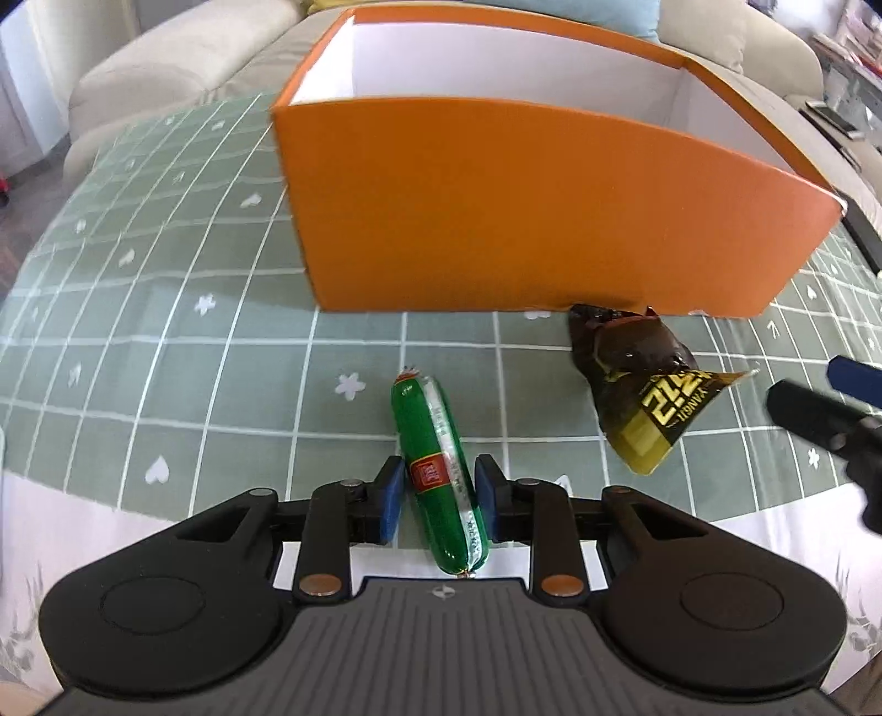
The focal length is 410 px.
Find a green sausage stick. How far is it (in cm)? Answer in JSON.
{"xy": [437, 468], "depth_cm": 14.5}
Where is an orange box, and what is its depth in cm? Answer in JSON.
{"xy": [541, 215], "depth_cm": 15.8}
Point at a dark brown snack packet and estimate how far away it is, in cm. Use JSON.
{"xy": [639, 385], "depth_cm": 16.6}
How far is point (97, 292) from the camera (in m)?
0.212
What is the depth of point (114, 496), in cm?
15.1
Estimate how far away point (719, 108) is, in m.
0.224
